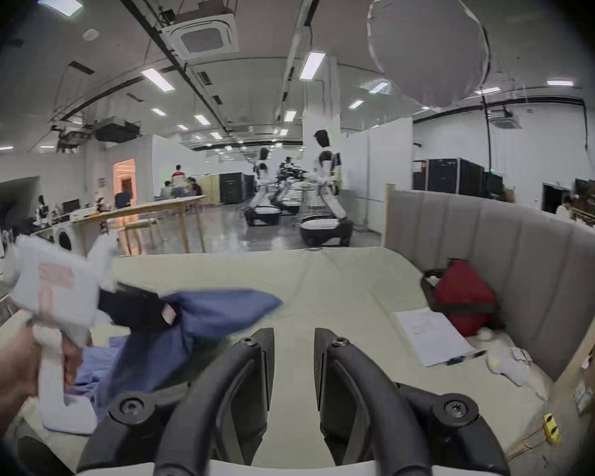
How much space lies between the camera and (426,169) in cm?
361.9

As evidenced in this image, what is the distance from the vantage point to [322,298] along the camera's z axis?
631 mm

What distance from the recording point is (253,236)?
3.32 m

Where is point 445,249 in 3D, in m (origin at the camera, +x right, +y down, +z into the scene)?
(0.559, 0.037, 0.617)

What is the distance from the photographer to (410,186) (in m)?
2.29

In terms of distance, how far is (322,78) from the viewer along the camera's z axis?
495.0 cm

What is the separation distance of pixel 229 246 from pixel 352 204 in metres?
2.41

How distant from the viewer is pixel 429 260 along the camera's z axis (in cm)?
71.4

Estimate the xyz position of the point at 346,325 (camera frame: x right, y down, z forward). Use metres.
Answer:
(0.132, 0.233, 0.490)

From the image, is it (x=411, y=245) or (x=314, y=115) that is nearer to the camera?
(x=411, y=245)

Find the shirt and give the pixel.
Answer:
(212, 308)

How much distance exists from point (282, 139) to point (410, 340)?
8.84 metres

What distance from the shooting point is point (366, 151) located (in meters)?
3.14

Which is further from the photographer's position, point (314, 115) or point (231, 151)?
point (231, 151)

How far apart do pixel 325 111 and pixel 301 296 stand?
6255mm

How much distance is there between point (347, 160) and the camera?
380.3 centimetres

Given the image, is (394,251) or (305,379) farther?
(394,251)

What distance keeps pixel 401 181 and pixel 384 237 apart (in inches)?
68.46

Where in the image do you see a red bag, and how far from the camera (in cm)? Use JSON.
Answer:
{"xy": [464, 297], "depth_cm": 41.1}
